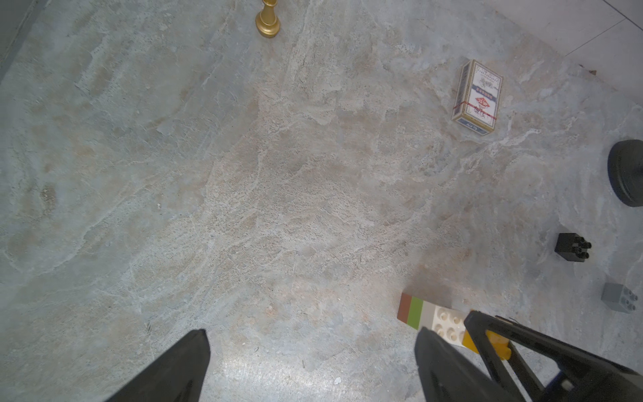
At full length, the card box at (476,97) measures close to 3.6 inches.
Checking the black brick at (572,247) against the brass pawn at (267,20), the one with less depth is the brass pawn.
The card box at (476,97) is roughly 2.5 inches across.
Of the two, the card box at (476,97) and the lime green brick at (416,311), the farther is the card box.
